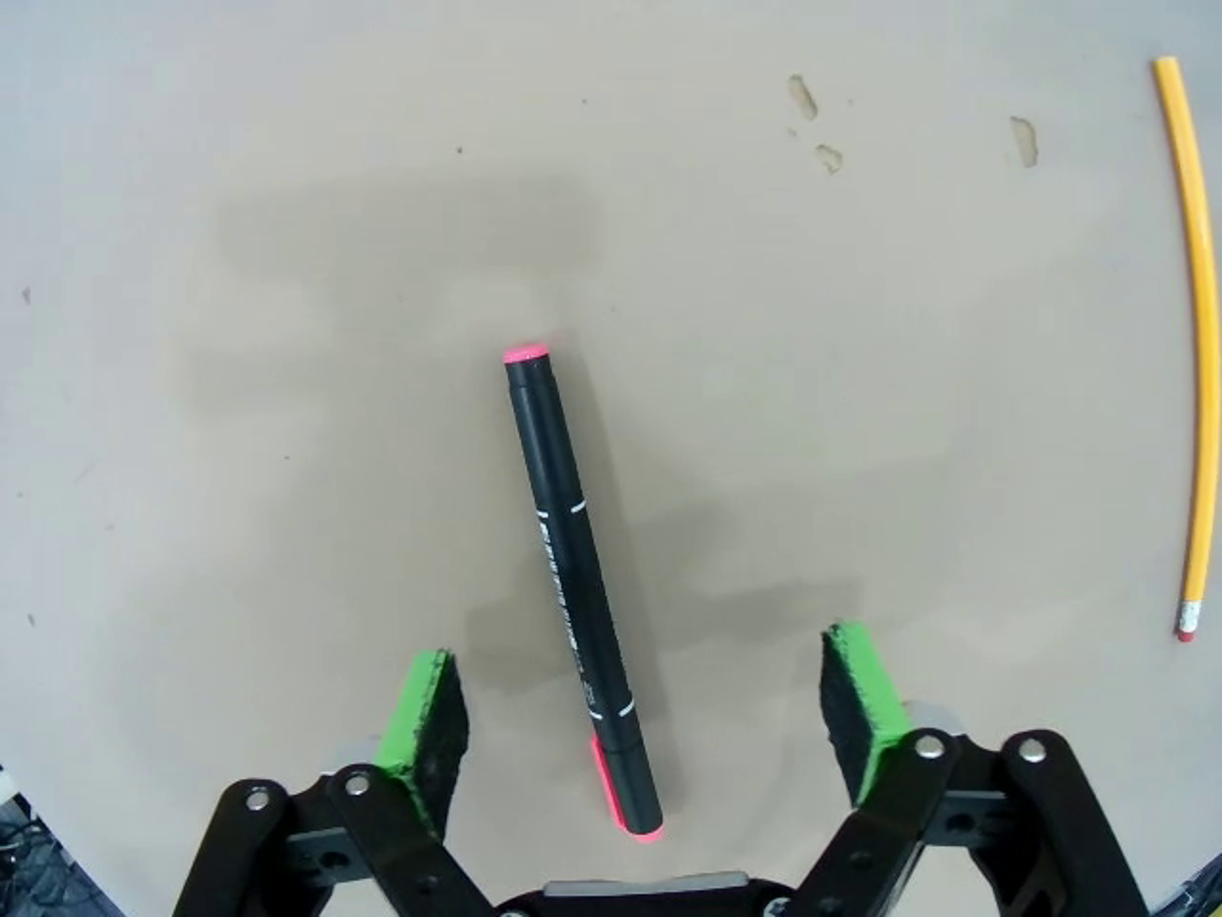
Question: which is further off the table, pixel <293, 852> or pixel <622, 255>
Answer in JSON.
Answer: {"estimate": "pixel <293, 852>"}

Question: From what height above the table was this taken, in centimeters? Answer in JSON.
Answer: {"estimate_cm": 14.1}

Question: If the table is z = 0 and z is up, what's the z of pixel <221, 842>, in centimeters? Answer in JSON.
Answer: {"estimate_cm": 7.9}

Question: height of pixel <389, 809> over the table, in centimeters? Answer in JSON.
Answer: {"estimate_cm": 6.9}

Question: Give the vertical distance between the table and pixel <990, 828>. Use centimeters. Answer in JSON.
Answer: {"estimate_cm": 7.8}

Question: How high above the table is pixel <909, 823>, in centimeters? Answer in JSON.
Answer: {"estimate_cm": 8.4}

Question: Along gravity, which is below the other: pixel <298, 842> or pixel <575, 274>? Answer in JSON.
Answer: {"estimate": "pixel <575, 274>"}

